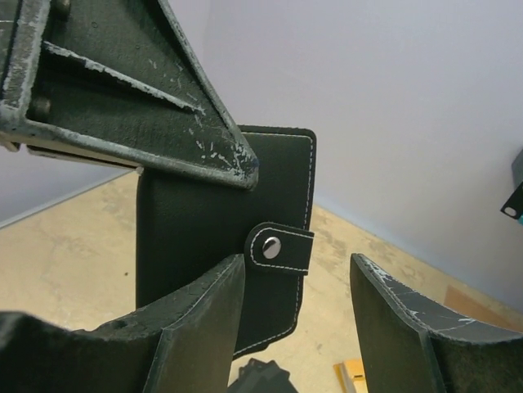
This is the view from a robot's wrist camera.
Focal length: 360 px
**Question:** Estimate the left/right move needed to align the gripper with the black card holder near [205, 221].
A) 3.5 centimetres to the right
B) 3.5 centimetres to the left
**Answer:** B

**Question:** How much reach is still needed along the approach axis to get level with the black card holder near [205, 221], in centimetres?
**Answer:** 0.6 centimetres.

